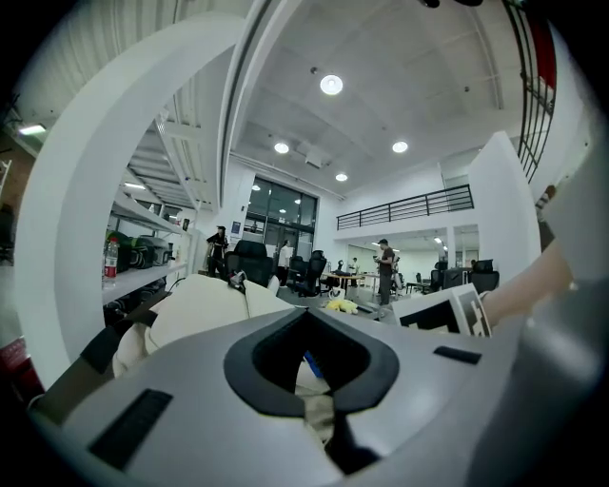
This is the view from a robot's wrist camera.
Q: What's the distance from my viewpoint to pixel (x=351, y=111) in m? Answer in JSON.
A: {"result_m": 3.72}
Q: What's the distance from my viewpoint to pixel (x=199, y=168) in m? Answer in JSON.
A: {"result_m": 2.53}
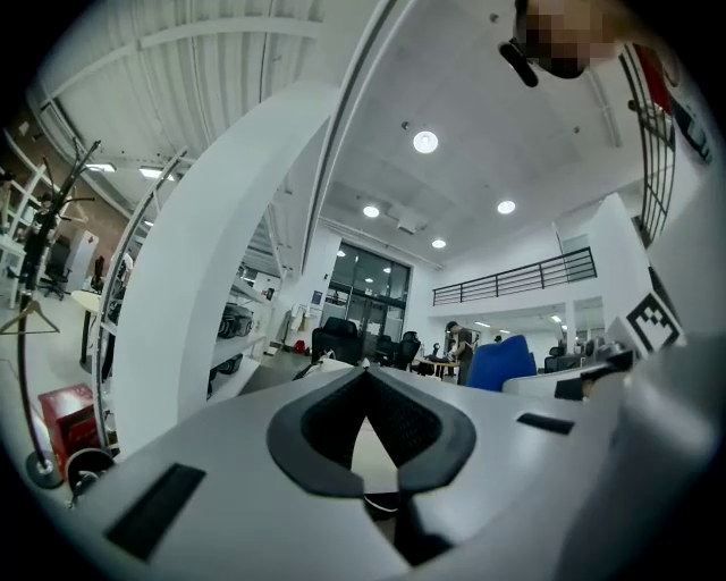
Q: What's the distance from my viewpoint to pixel (x=371, y=174) in m? Answer in JSON.
A: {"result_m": 5.06}
Q: What's the distance from my viewpoint to pixel (x=260, y=158) in m? Answer in JSON.
A: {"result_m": 0.44}
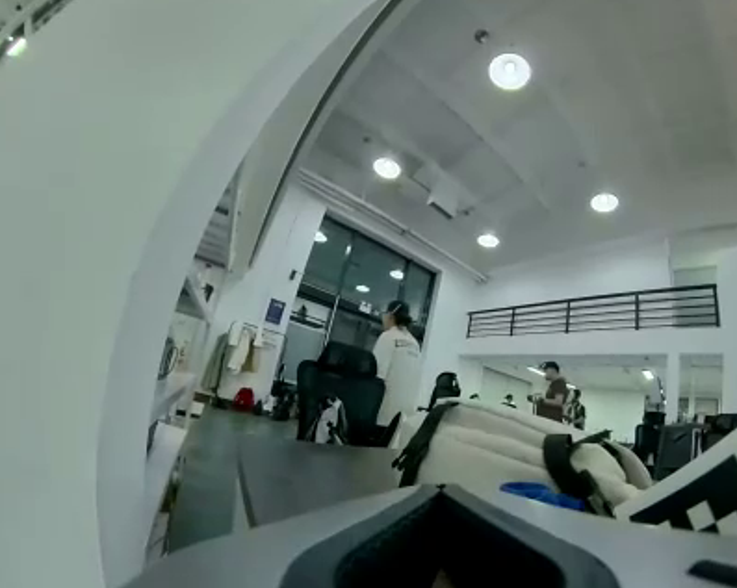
Q: What's the distance from my viewpoint to pixel (x=270, y=345) in m? Answer in JSON.
A: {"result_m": 5.36}
Q: What's the distance from my viewpoint to pixel (x=539, y=336) in m? Answer in JSON.
A: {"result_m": 5.62}
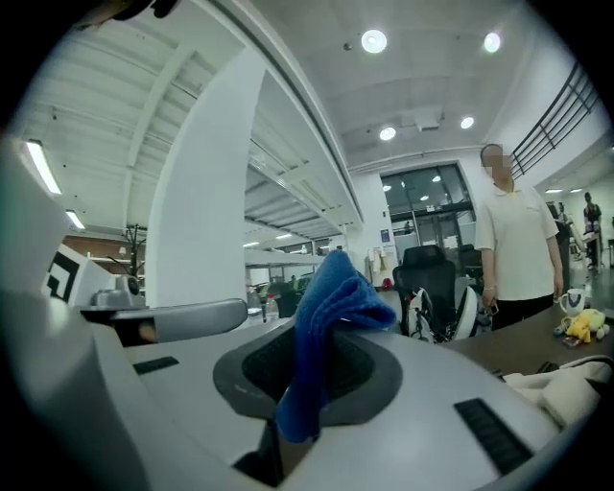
Q: What's the distance from my viewpoint to pixel (x=400, y=236) in m? Answer in JSON.
A: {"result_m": 4.93}
Q: What's the distance from my viewpoint to pixel (x=287, y=164) in m? Answer in JSON.
A: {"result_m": 1.98}
